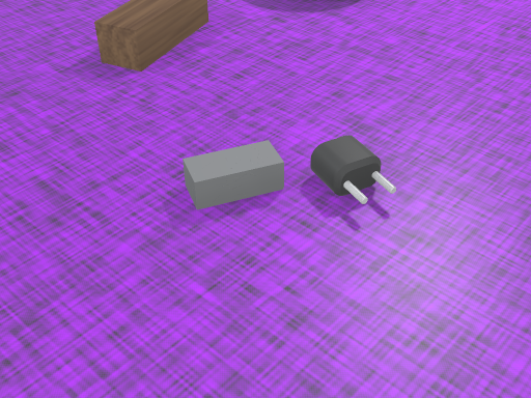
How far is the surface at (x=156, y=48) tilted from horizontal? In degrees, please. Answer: 90
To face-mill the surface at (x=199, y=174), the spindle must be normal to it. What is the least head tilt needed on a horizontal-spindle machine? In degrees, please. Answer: 90
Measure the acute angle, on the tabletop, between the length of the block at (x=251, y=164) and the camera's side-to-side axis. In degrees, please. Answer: 21
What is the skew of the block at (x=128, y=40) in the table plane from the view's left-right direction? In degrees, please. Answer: 64
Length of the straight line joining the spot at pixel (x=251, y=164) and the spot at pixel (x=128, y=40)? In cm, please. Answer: 17.9
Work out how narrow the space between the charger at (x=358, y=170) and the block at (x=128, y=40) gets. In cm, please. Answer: 17.9
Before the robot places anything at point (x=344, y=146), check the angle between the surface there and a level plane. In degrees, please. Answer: 0
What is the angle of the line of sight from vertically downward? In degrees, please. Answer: 52
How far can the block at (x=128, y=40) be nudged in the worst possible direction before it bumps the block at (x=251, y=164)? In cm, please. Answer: 15.1
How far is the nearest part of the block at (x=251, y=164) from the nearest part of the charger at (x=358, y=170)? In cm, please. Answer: 1.9
